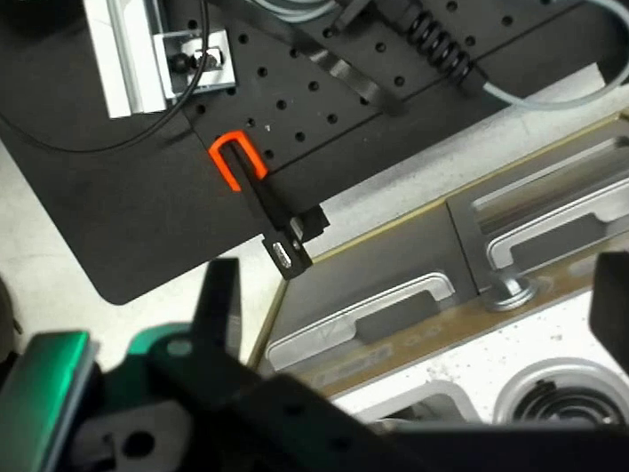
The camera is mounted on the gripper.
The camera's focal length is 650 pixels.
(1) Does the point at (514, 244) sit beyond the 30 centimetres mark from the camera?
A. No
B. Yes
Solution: B.
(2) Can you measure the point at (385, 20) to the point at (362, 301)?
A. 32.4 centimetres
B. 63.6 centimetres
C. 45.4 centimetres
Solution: C.
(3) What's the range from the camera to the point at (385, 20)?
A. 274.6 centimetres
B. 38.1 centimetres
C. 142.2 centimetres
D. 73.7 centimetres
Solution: B.
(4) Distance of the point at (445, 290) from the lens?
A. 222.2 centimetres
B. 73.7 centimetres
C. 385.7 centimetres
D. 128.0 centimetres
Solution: B.
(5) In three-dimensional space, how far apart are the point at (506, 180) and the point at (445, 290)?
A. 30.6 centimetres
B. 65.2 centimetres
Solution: A.
